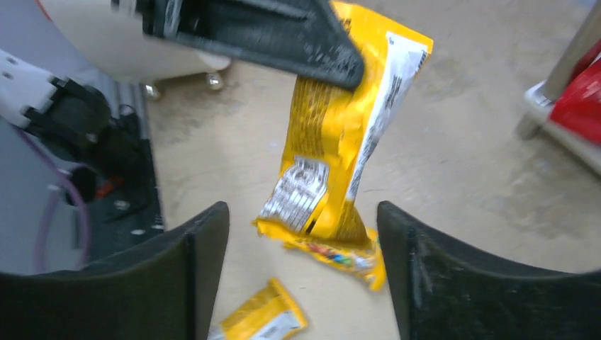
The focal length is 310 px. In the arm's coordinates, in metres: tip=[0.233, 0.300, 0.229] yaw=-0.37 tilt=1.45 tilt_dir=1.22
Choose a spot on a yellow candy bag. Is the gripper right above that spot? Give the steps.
Yellow candy bag: at (310, 217)
Going straight down, the gripper lands at: (302, 206)
Error right in the image ≈ 0.003 m
Error up in the image ≈ -0.006 m
Image right, in the arm's axes = (cos(yaw), sin(yaw)) = (cos(-0.37), sin(-0.37)) = (0.932, -0.362)
Image up, in the arm's axes = (-sin(yaw), cos(yaw)) = (0.362, 0.932)
Move = error right × image right + error up × image up = 0.003 × (0.932, -0.362) + (-0.006) × (0.362, 0.932) = (0.001, -0.007) m
Goal = tip + move = (0.233, 0.300) + (0.001, -0.007) = (0.234, 0.293) m
Length of the move = √(0.001² + (-0.007)²) = 0.007 m
Lined up (within 0.02 m)? 0.007 < 0.02, so yes
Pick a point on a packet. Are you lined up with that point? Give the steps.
Packet: at (268, 319)
Going straight down, the gripper lands at: (302, 206)
Error right in the image ≈ -0.079 m
Error up in the image ≈ -0.026 m
Image right, in the arm's axes = (cos(yaw), sin(yaw)) = (cos(-0.37), sin(-0.37)) = (0.932, -0.362)
Image up, in the arm's axes = (-sin(yaw), cos(yaw)) = (0.362, 0.932)
Move = error right × image right + error up × image up = -0.079 × (0.932, -0.362) + (-0.026) × (0.362, 0.932) = (-0.083, 0.004) m
Goal = tip + move = (0.233, 0.300) + (-0.083, 0.004) = (0.150, 0.304) m
Length of the move = √((-0.083)² + 0.004²) = 0.083 m
Lined up (within 0.02 m)? 0.083 ≥ 0.02, so no
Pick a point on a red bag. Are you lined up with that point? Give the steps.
Red bag: at (577, 110)
Going straight down, the gripper lands at: (302, 206)
Error right in the image ≈ 0.226 m
Error up in the image ≈ 0.125 m
Image right, in the arm's axes = (cos(yaw), sin(yaw)) = (cos(-0.37), sin(-0.37)) = (0.932, -0.362)
Image up, in the arm's axes = (-sin(yaw), cos(yaw)) = (0.362, 0.932)
Move = error right × image right + error up × image up = 0.226 × (0.932, -0.362) + 0.125 × (0.362, 0.932) = (0.256, 0.035) m
Goal = tip + move = (0.233, 0.300) + (0.256, 0.035) = (0.489, 0.335) m
Length of the move = √(0.256² + 0.035²) = 0.258 m
Lined up (within 0.02 m)? 0.258 ≥ 0.02, so no
